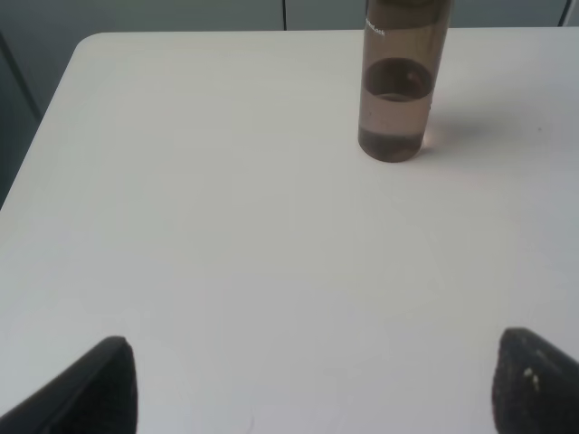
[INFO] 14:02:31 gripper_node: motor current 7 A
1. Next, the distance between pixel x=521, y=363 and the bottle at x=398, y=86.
35.9 cm
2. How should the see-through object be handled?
Grip gently and keep it upright.
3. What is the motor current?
7 A
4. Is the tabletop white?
Yes, the tabletop is white.
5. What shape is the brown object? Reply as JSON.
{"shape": "cylinder"}
